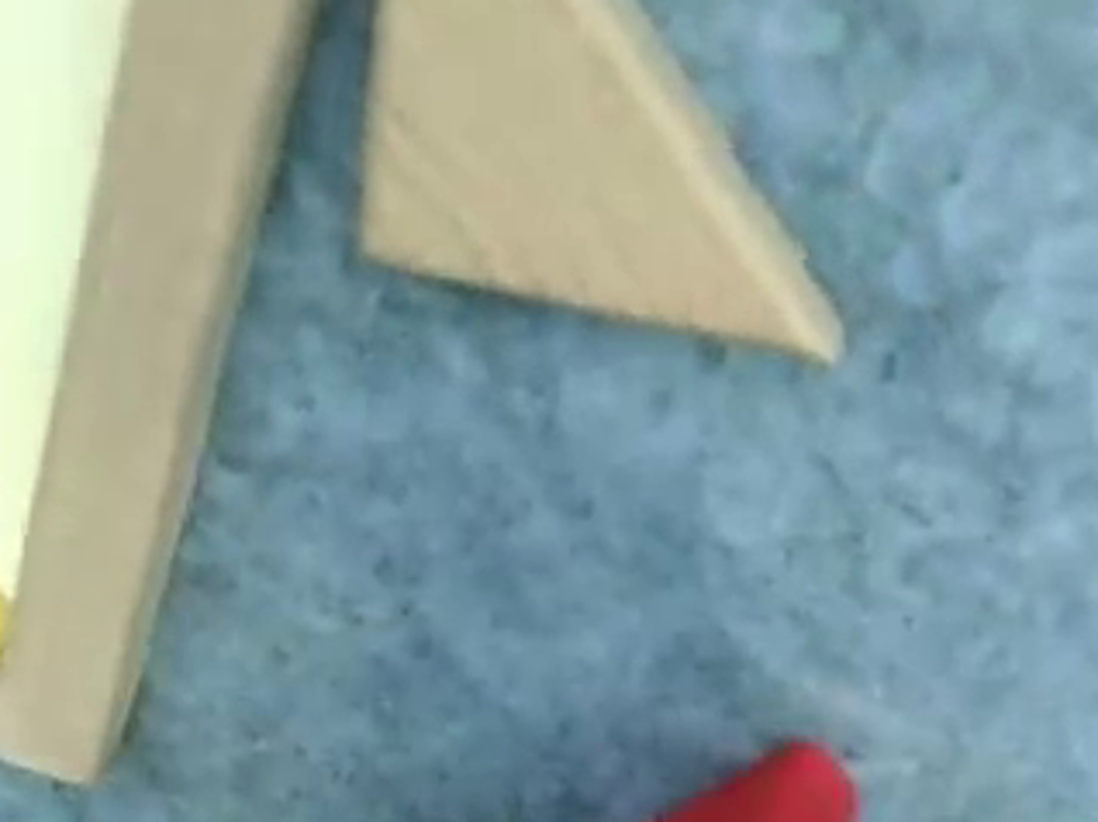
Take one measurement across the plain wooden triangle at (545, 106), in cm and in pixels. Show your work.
True span ≈ 2.3 cm
Edges: (364, 226), (653, 36)
Span in pixels = sqrt((653 - 364)^2 + (226 - 36)^2) = 346 px
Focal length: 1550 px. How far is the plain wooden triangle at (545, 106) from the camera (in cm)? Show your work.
Distance = focal length * true span / span in pixels = 1550 * 2.3 / 346 = 10.3 cm
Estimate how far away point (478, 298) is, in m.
0.118
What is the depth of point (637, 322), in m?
0.109
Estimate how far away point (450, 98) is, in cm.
9.9
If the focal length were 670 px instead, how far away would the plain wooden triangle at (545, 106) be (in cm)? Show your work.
Distance = focal length * true span / span in pixels = 670 * 2.3 / 346 = 4.5 cm
